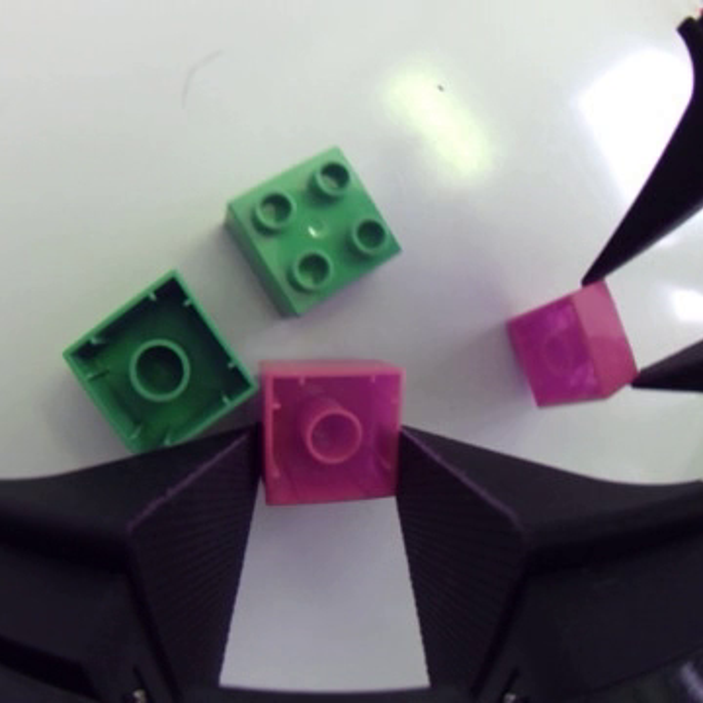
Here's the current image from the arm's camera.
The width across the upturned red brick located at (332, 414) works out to 0.030 m.
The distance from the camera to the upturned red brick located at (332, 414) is 0.093 m.
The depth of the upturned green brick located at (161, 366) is 0.091 m.
